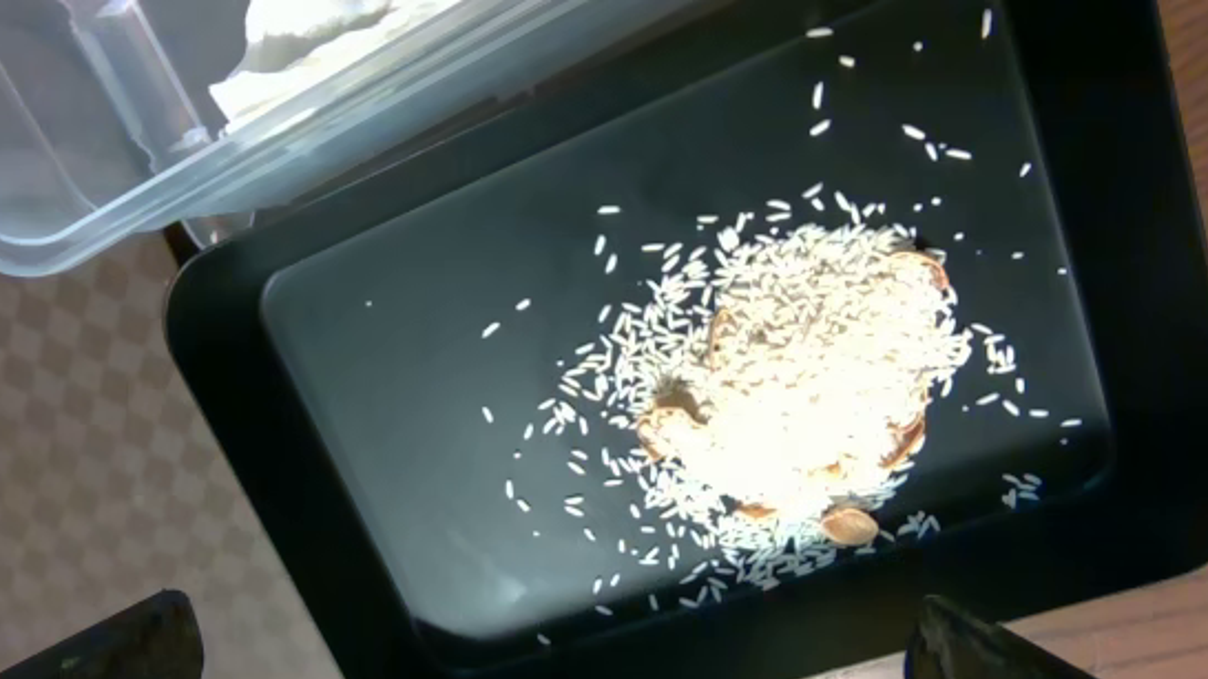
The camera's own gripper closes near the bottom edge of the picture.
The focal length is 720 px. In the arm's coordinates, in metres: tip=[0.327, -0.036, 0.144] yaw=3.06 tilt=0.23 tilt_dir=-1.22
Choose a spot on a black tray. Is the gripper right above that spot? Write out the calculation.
Black tray: at (341, 366)
Where the gripper would land: (591, 399)
Gap right in the image ≈ -0.087 m
Gap up in the image ≈ 0.010 m
Image right, in the arm's axes = (cos(yaw), sin(yaw)) = (cos(3.06), sin(3.06)) = (-0.997, 0.082)
Image up, in the arm's axes = (-sin(yaw), cos(yaw)) = (-0.082, -0.997)
Move = gap right · image right + gap up · image up = -0.087 · (-0.997, 0.082) + 0.010 · (-0.082, -0.997) = (0.086, -0.017) m
New position = tip + move = (0.327, -0.036) + (0.086, -0.017) = (0.413, -0.053) m
Distance to move = √(0.086² + (-0.017)²) = 0.088 m
Lined up (within 0.02 m)? 0.088 ≥ 0.02, so no
